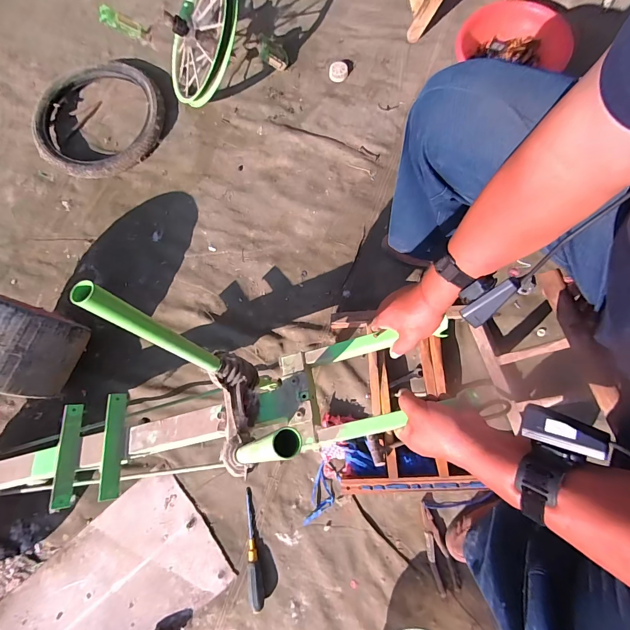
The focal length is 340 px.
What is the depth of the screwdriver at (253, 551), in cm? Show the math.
Opposite edges: (249, 487), (256, 613)
Physical span across the view ~ 27.1 cm
Apparent span = sqrt((256 - 249)**2 + (613 - 487)**2) = 126 px
Distance from the camera = focal length * physical span / apparent span = 340 * 27.1 / 126 = 73.1 cm
